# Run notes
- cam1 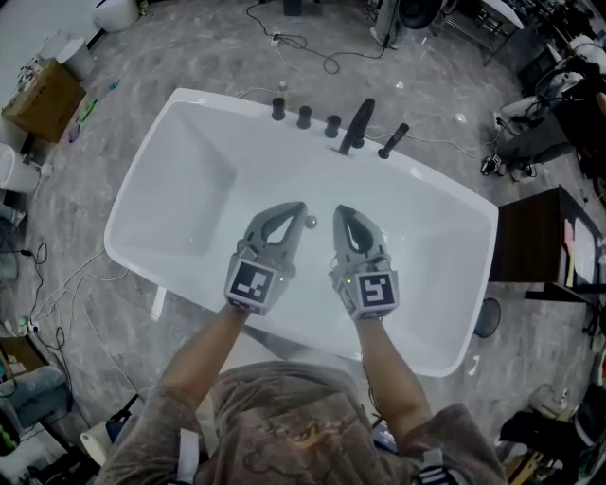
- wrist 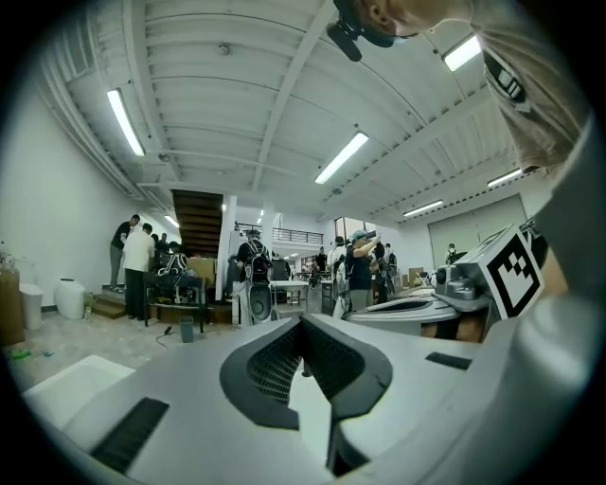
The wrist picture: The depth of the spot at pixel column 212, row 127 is 1.51 metres.
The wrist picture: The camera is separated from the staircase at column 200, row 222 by 3.43 metres.
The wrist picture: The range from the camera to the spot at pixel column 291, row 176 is 2.82 metres.
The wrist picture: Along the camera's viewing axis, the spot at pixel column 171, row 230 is 4.26 metres out.
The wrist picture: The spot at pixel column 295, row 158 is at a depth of 2.31 metres.
